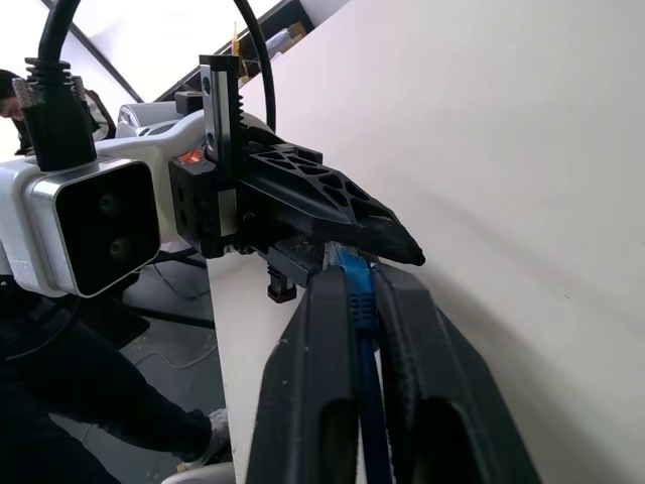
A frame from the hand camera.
Q: Tell which is farther away: the spot at (563, 268) or the spot at (168, 418).
A: spot at (168, 418)
Q: Tell which is farther away: the spot at (394, 469) or the spot at (605, 458).
A: spot at (605, 458)
Q: Tell which is farther away: the spot at (370, 124) or the spot at (165, 168).
A: spot at (370, 124)
Q: Camera distance of the spot at (420, 87), in cm? Leave out the unit.
A: 32
Q: I'd like to know the distance between the spot at (563, 268) and the spot at (605, 458). Report lengths in cm. Leave out the unit.
A: 7
